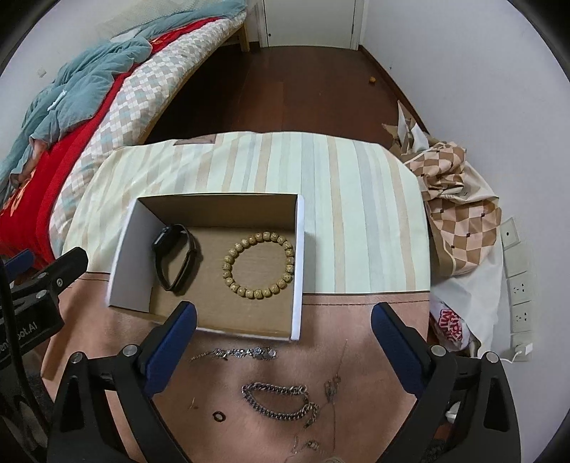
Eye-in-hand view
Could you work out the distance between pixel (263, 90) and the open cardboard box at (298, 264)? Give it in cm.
131.1 centimeters.

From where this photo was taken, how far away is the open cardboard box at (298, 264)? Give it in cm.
16.1 centimeters.

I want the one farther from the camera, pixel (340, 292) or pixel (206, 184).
Pixel (206, 184).

